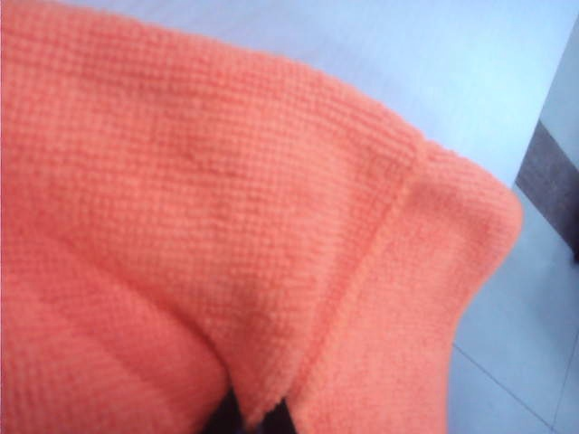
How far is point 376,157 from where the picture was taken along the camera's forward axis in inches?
4.02

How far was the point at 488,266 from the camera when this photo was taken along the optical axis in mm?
124

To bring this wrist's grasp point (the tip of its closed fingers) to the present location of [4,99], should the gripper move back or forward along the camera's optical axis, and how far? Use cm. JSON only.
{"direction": "back", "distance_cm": 2.0}

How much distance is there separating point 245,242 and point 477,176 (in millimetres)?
69

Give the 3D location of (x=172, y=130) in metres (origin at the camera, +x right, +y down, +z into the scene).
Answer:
(-0.026, -0.018, 0.085)

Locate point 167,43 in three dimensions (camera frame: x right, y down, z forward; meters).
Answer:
(-0.026, -0.035, 0.083)

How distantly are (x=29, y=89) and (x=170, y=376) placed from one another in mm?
63

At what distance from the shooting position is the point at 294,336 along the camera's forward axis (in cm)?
9.2

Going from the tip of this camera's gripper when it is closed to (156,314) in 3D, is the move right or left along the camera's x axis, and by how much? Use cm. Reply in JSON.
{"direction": "left", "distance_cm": 2.1}

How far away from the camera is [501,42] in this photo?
6.78 inches

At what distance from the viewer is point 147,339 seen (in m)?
0.09

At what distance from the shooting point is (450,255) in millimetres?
119

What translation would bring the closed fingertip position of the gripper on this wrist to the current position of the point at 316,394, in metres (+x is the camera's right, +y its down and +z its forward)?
(0.014, 0.005, 0.006)

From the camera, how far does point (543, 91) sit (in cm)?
18.5

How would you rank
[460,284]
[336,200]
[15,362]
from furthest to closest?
[460,284]
[336,200]
[15,362]

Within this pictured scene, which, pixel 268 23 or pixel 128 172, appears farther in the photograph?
pixel 268 23

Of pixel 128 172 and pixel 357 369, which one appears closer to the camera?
pixel 128 172

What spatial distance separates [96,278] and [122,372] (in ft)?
0.07

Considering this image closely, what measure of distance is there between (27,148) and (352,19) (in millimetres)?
103

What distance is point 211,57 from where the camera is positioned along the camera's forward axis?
0.280ft

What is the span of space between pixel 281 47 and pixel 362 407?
0.10 m

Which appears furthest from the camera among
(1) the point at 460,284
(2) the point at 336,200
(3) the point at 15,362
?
(1) the point at 460,284

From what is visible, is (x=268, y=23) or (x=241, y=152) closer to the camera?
(x=241, y=152)

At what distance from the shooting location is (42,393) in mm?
80

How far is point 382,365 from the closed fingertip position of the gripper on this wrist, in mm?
38

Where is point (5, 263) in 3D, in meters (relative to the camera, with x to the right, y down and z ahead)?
(-0.057, 0.009, 0.080)

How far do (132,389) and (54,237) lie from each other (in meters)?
0.04
